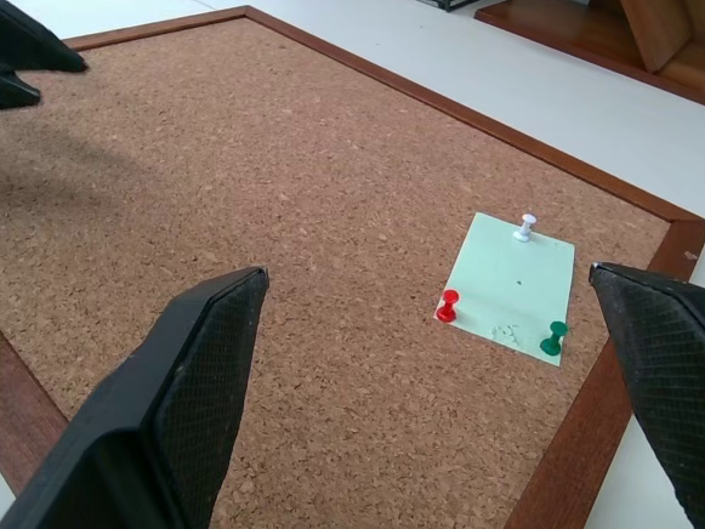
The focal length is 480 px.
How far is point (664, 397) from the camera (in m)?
0.08
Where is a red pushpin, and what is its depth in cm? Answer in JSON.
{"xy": [445, 313], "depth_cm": 18.7}
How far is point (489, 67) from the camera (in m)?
0.42
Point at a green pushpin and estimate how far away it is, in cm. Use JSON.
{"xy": [551, 346], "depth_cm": 18.0}
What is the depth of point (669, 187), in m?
0.31
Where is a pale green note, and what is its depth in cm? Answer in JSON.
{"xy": [513, 285], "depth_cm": 20.5}
